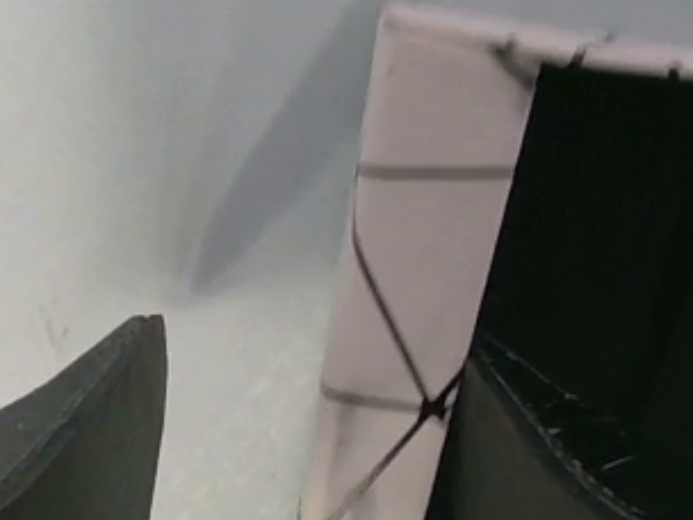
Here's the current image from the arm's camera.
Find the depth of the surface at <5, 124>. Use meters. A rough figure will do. About 0.15 m.
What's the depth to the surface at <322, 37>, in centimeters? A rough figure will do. The depth is 14 cm.
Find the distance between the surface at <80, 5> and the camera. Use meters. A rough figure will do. It's 0.14 m away.
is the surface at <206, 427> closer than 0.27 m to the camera Yes
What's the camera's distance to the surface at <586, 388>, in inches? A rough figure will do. Around 6 in.
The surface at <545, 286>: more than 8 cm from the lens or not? Yes
